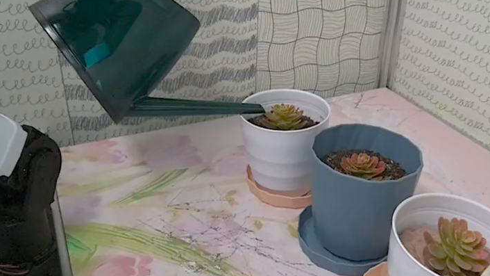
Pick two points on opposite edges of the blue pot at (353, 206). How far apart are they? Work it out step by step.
Physical size ≈ 16.9 cm
Edges: (365, 260), (368, 125)
Size in the image = √((368 - 365)² + (260 - 125)²) = 135 px
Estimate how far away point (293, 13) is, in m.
0.940
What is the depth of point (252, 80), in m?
0.961
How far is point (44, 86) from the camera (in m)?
0.769
